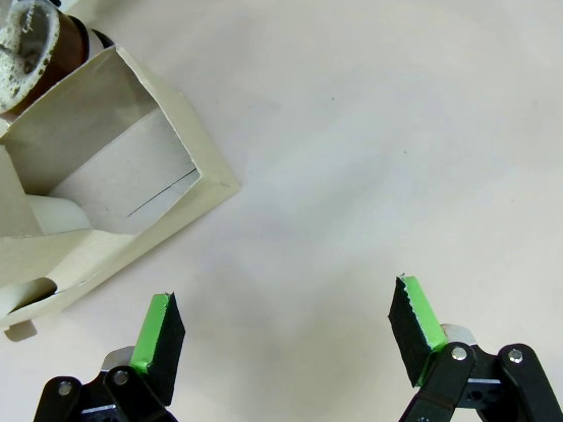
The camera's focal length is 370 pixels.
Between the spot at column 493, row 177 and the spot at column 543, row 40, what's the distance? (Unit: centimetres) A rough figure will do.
14 cm
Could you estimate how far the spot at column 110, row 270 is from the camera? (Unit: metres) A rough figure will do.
0.23 m
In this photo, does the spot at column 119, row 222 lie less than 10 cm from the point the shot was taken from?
No
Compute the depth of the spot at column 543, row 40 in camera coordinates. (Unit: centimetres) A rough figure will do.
23 cm
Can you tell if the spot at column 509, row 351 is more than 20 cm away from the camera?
No
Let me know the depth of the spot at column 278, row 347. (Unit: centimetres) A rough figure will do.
24 cm
